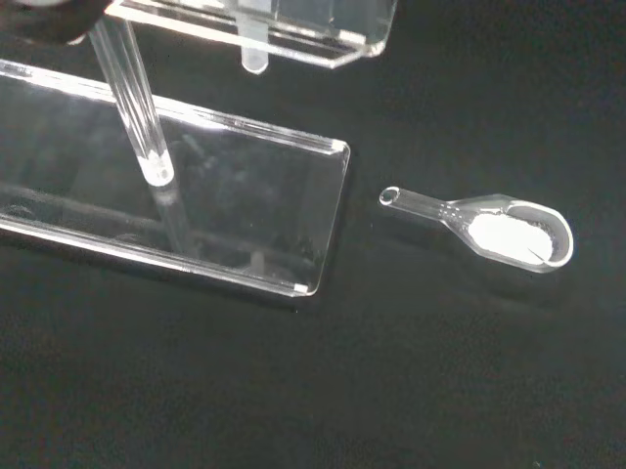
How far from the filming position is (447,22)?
39.4cm

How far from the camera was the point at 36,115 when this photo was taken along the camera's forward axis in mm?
339

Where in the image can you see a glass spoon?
[484,225]

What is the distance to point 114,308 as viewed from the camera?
0.303 meters

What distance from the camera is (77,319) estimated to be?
0.299 meters

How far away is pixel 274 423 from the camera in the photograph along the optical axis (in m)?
0.289

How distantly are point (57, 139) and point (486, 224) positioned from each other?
9.56 inches

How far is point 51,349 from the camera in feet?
0.959

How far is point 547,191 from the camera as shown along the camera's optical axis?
35.2 centimetres

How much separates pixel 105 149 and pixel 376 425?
8.19 inches

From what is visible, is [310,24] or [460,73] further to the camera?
[460,73]

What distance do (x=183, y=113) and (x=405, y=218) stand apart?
0.466 feet

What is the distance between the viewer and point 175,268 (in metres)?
0.313

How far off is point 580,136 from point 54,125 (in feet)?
1.017

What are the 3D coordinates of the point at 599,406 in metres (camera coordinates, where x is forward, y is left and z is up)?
(0.307, -0.144, -0.088)

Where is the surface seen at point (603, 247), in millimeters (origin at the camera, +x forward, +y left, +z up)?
(342, -163, -7)

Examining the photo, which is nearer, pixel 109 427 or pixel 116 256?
pixel 109 427

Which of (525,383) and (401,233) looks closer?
(525,383)
